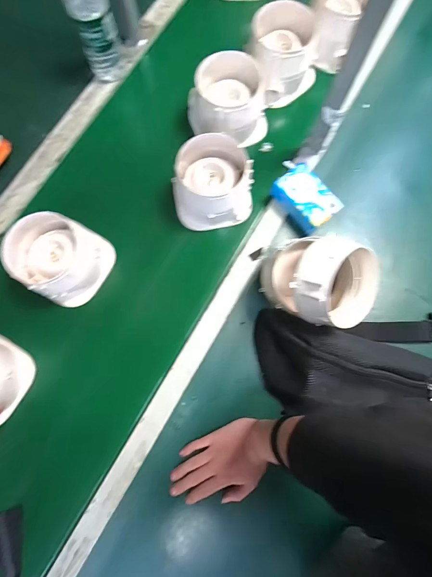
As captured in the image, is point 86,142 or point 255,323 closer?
point 255,323

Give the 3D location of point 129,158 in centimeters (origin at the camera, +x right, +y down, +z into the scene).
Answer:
(-17.2, -25.9, 58.3)

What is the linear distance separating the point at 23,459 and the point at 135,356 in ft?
0.76

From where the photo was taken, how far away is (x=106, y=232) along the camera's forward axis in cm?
53.3

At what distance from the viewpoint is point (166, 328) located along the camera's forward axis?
1.926ft

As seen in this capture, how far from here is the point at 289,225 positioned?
550 millimetres

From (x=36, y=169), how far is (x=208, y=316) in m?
0.44

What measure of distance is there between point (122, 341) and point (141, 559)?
339mm

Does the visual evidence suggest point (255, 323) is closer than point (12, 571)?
No

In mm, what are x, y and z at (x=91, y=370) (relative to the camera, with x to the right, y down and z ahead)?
(-224, 147, 525)

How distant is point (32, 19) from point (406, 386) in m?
1.06

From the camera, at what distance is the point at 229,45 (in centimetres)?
72.6

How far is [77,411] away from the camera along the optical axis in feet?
1.67

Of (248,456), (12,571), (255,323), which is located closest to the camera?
(12,571)

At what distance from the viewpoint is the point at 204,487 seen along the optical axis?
44.8 centimetres

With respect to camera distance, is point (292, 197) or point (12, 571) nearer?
point (12, 571)

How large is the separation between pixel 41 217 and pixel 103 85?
0.34 meters

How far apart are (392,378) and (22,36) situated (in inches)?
41.10

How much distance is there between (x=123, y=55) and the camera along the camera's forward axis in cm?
58.7

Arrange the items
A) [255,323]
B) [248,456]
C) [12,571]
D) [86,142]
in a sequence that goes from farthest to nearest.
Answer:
[86,142], [255,323], [248,456], [12,571]

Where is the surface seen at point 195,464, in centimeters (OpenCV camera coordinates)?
(-3.2, 27.2, 45.4)

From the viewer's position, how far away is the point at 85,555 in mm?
446

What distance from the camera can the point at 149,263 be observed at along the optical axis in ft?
1.86
